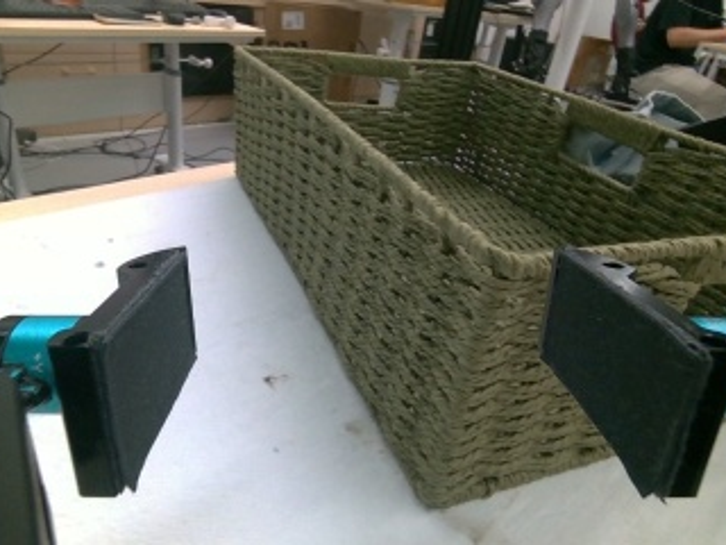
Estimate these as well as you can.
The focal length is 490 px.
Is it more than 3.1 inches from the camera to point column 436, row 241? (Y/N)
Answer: Y
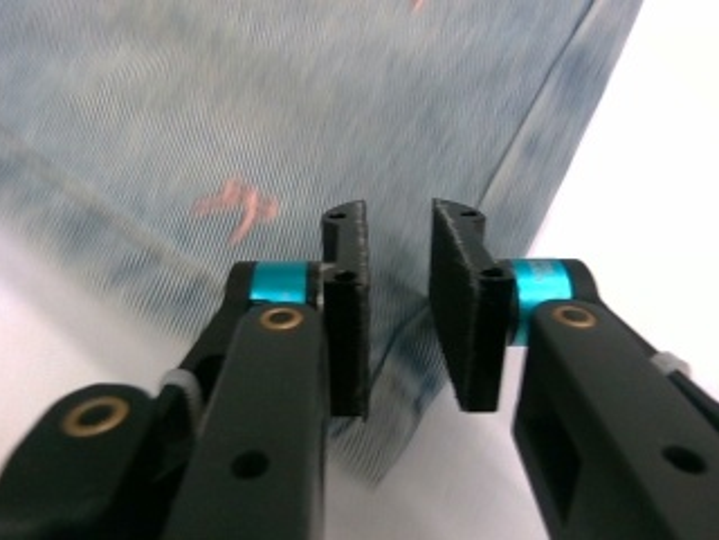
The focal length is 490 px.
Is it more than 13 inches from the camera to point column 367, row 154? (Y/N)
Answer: N
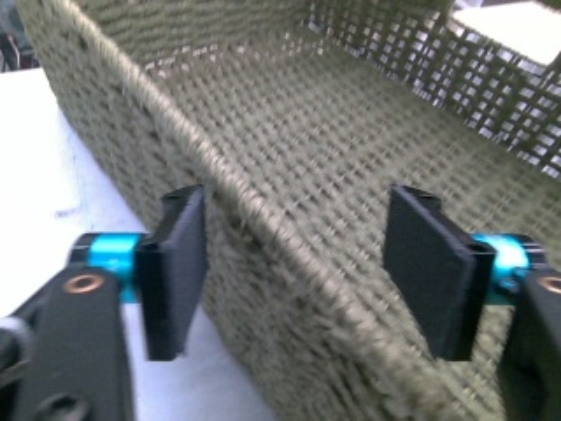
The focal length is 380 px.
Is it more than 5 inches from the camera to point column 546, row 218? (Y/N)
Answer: Y
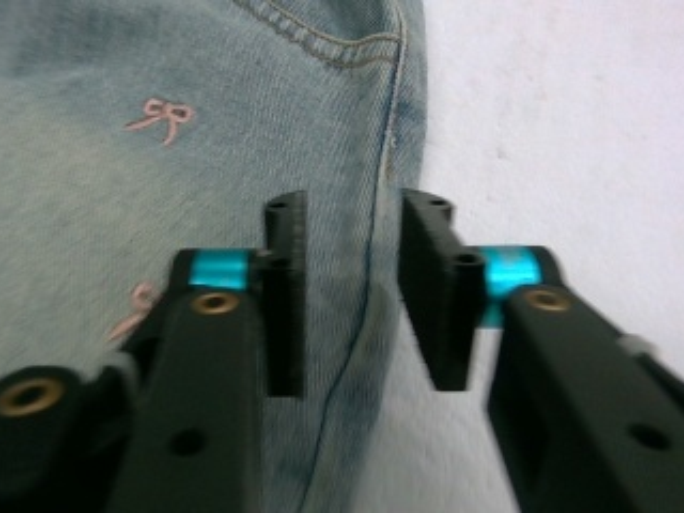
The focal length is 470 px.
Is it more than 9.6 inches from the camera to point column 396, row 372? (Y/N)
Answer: N
